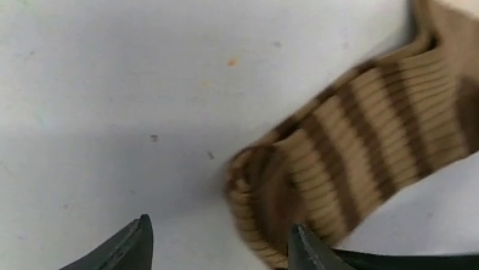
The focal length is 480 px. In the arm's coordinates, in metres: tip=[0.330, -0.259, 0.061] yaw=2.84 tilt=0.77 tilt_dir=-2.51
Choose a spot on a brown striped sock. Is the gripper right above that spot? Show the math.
Brown striped sock: at (412, 111)
Going straight down, the gripper lands at: (160, 186)
Offset right in the image ~ 0.126 m
Offset up in the image ~ 0.025 m
Image right, in the arm's axes = (cos(yaw), sin(yaw)) = (cos(2.84), sin(2.84)) = (-0.955, 0.297)
Image up, in the arm's axes = (-sin(yaw), cos(yaw)) = (-0.297, -0.955)
Move = offset right * image right + offset up * image up = 0.126 * (-0.955, 0.297) + 0.025 * (-0.297, -0.955) = (-0.128, 0.014) m
Goal = tip + move = (0.330, -0.259) + (-0.128, 0.014) = (0.202, -0.245) m
Distance to move = sqrt((-0.128)**2 + 0.014**2) = 0.129 m
Lined up (within 0.02 m)? 0.129 >= 0.02, so no
